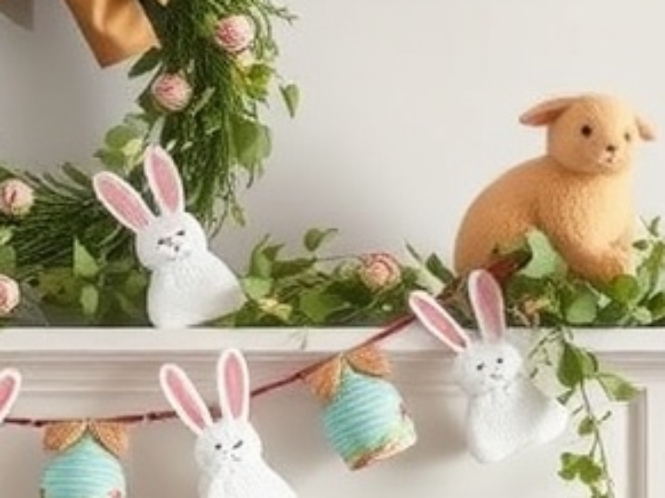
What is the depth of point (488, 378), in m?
2.58
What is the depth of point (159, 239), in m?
2.62
